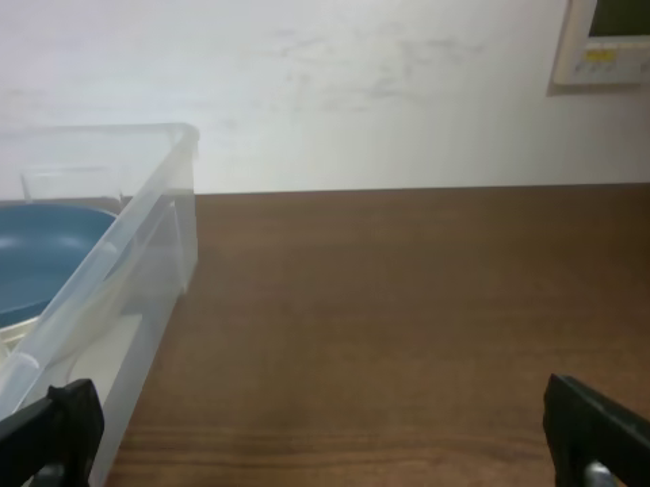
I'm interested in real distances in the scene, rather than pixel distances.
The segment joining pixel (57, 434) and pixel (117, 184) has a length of 40.3 cm.
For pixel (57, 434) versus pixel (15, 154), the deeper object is pixel (15, 154).
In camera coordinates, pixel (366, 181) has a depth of 61.5 cm.
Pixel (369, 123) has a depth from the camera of 57.4 cm.
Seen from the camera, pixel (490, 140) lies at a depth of 59.0 cm.
